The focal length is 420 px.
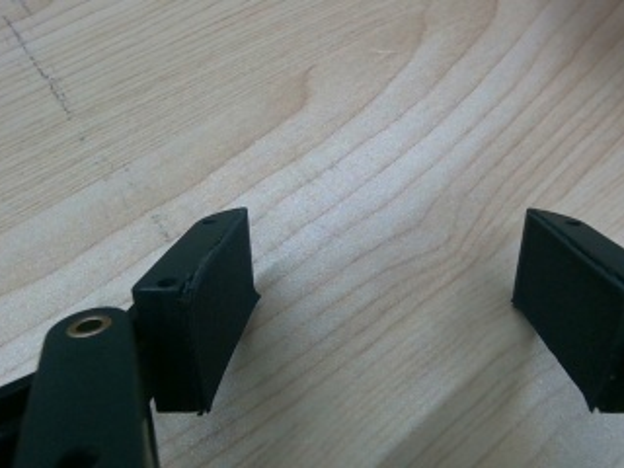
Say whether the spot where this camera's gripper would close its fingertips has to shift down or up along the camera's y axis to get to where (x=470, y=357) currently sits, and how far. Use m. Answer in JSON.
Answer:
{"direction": "down", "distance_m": 0.027}

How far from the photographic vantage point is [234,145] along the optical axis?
0.131 m

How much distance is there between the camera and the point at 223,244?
0.259 feet

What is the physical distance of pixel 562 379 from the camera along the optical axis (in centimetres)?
9.2

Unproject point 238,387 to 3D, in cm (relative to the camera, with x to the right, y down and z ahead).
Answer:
(-1.6, 3.5, 9.8)

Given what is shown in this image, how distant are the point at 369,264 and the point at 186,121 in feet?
0.244

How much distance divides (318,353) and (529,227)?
0.055m

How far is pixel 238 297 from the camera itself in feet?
0.276

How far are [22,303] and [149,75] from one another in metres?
0.081

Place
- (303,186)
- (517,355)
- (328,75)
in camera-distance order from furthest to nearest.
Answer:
(328,75) > (303,186) > (517,355)

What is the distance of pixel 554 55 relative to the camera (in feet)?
0.457

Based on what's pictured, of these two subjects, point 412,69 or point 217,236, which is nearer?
point 217,236

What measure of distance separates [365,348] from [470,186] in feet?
0.182

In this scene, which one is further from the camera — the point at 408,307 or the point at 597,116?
the point at 597,116

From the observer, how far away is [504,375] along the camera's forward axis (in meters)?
0.093

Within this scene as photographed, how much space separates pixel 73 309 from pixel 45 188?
40 mm

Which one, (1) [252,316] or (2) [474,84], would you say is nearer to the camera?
(1) [252,316]

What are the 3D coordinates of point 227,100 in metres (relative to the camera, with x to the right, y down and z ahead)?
(-0.027, -0.043, 0.140)

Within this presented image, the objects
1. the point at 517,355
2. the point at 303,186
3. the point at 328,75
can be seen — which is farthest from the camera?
the point at 328,75

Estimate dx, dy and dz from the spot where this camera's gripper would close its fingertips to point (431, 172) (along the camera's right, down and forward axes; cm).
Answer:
(1.4, -2.0, 1.1)

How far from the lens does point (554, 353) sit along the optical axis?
8.6 centimetres

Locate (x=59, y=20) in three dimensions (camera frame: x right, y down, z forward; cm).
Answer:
(-9.2, -7.8, 16.4)

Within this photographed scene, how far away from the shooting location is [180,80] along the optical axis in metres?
0.146

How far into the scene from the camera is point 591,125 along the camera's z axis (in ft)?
0.408

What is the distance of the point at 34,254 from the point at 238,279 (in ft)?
0.223

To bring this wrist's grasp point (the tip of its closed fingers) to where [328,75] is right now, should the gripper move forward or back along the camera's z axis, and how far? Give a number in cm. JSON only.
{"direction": "forward", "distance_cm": 3.2}

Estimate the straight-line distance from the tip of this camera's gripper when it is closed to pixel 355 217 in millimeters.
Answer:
12
